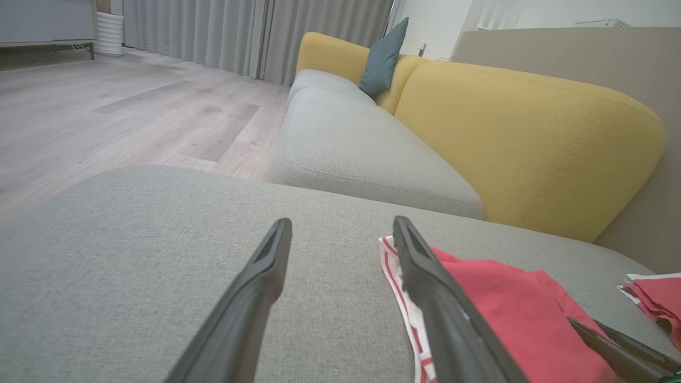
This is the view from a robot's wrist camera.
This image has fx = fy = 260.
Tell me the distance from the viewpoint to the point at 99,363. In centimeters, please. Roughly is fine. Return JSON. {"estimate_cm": 15}
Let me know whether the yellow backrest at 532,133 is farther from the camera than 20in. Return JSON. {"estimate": true}
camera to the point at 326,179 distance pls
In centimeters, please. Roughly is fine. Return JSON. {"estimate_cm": 57}
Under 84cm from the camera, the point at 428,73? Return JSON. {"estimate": false}
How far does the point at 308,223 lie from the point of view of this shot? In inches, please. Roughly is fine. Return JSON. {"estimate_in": 13}
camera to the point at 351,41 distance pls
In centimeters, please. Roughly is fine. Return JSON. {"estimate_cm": 328}
